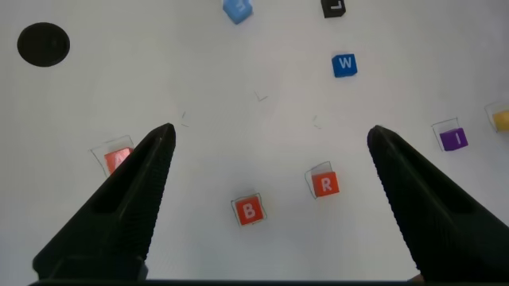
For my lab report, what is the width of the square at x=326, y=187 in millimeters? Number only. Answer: 33
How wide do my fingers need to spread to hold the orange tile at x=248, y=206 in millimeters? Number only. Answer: 32
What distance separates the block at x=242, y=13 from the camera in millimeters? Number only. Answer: 355
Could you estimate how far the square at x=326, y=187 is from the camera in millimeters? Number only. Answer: 349
